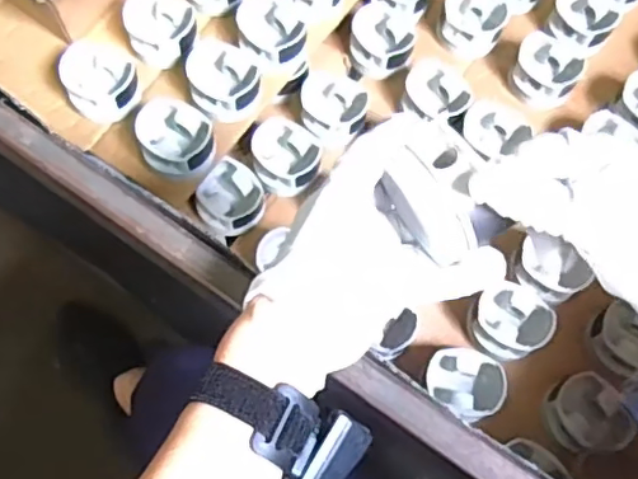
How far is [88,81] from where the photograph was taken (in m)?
0.75

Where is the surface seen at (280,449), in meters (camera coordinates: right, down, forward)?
(-0.019, 0.098, 0.333)

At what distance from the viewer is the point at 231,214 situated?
30.00 inches

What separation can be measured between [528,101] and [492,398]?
36.5 centimetres

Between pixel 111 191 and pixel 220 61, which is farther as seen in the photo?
pixel 220 61

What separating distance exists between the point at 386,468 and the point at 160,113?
42.2cm

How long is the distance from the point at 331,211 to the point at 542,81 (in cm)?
55.0

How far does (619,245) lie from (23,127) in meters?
0.35

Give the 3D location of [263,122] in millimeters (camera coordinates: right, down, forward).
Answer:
(-64, -133, 809)

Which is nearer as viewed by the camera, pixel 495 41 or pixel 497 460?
pixel 497 460

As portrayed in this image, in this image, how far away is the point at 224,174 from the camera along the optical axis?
78.4 cm

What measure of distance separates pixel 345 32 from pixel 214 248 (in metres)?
0.51

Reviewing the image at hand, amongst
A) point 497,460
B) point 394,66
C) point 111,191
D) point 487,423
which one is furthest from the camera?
point 394,66

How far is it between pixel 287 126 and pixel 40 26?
30.5 cm

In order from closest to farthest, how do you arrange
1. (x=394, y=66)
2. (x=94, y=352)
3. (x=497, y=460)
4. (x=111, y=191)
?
(x=497, y=460) → (x=111, y=191) → (x=394, y=66) → (x=94, y=352)

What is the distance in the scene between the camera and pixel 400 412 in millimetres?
393

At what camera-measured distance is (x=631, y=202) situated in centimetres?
36.4

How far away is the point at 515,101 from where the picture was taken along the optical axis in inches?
34.11

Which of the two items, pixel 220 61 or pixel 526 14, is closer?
pixel 220 61

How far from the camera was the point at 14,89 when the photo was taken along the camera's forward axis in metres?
0.79

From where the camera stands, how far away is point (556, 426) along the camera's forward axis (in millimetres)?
701

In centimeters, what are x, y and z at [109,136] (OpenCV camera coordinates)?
(-22.8, -11.2, 76.5)

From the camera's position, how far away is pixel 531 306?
2.409 feet
